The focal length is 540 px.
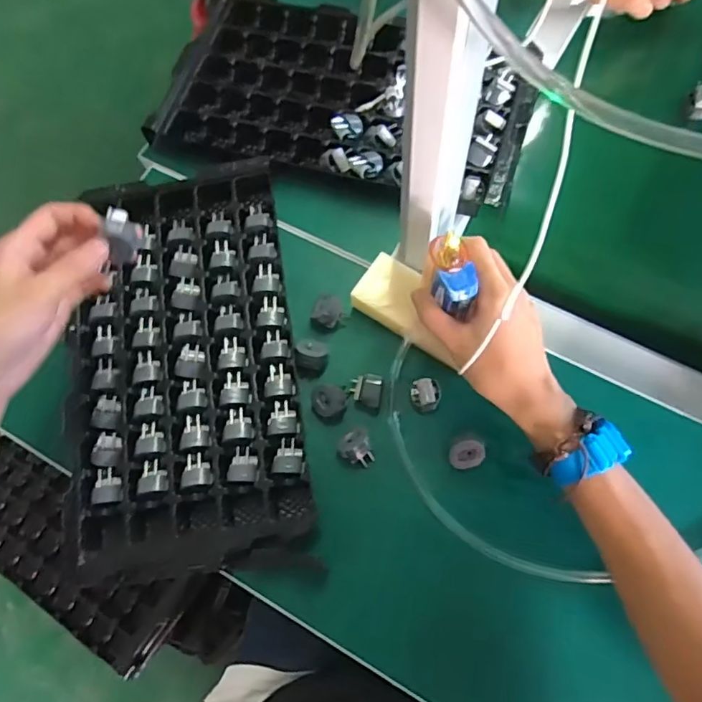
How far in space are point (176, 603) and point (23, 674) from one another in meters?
0.720

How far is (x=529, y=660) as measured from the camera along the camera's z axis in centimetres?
38.6

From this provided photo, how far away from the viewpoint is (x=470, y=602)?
411mm

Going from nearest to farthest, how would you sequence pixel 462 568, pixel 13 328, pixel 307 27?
pixel 13 328
pixel 462 568
pixel 307 27

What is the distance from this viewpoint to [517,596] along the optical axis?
40.2 centimetres

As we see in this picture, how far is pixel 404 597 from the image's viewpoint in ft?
1.375

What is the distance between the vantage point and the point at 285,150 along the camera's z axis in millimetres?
544

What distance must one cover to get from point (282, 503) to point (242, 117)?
39.0cm

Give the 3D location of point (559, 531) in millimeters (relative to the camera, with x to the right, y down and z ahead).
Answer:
(157, 137, 398)

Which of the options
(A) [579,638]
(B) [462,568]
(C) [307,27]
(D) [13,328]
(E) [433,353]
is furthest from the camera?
(C) [307,27]

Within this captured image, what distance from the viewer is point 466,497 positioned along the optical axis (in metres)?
0.429

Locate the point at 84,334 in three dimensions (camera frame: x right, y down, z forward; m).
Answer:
(-0.238, -0.014, 0.481)

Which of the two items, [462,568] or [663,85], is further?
[663,85]

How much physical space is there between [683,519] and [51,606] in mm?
727

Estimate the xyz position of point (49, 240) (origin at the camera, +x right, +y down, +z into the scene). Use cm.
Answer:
(-20.5, -7.4, 37.0)

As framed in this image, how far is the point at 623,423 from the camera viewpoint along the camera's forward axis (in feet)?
1.498

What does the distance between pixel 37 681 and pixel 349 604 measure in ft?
3.495

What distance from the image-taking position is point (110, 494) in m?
0.436

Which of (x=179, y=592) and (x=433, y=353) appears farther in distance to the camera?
(x=179, y=592)

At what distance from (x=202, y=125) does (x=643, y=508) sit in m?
0.523

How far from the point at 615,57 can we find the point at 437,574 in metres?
0.600

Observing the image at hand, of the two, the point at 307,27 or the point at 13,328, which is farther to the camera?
the point at 307,27

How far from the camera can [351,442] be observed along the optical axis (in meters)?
0.436
